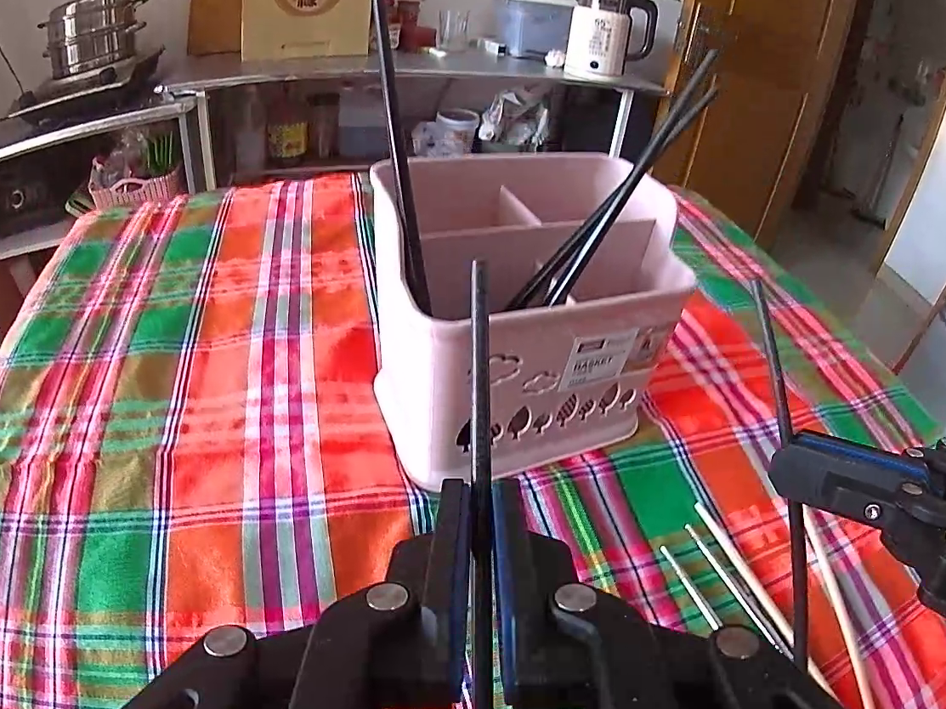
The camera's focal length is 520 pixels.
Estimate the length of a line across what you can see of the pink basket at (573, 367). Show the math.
Actual span ~ 17.1 cm
Edges: (530, 155), (537, 465)
Span in the image = sqrt((537 - 530)**2 + (465 - 155)**2) = 310 px
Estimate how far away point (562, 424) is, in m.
0.282
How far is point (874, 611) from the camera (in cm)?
22.1
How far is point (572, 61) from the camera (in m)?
1.110
